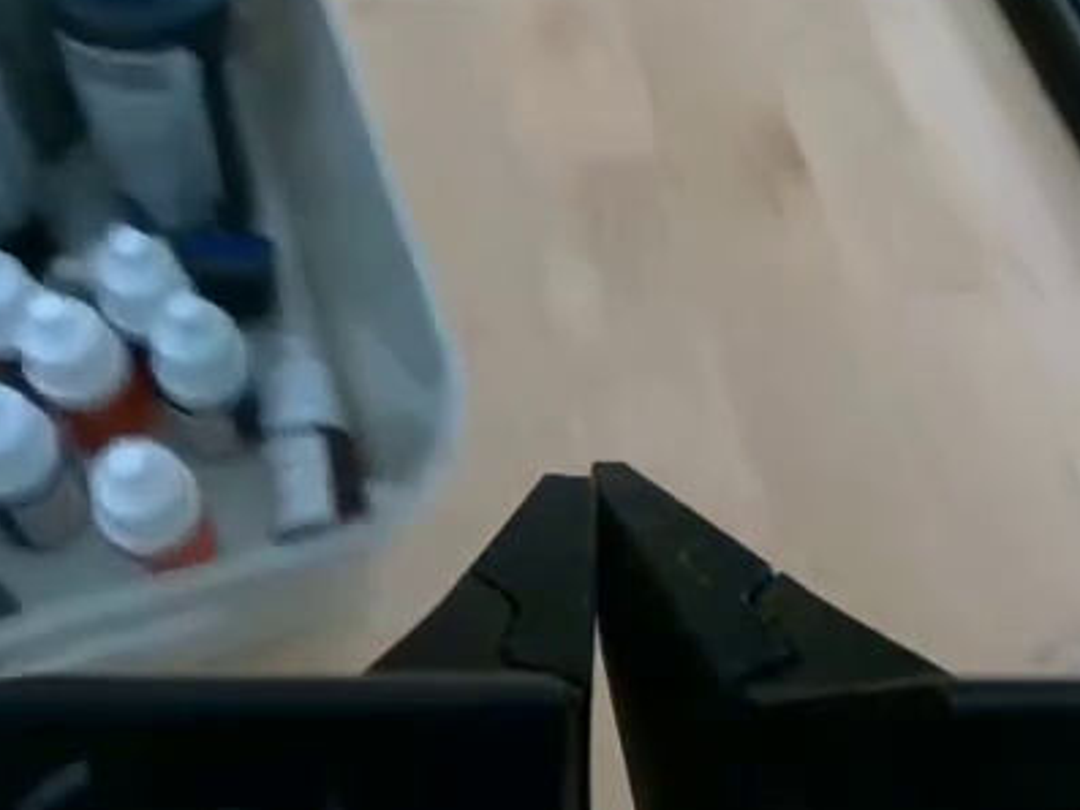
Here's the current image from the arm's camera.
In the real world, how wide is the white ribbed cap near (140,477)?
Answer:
0.9 inches
